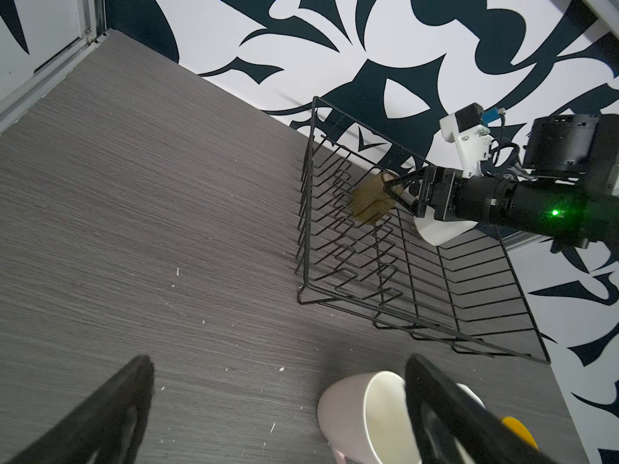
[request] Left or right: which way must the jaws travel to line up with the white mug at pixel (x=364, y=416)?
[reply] Easy: right.
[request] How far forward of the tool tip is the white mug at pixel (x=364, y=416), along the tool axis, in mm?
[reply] Approx. 81 millimeters.
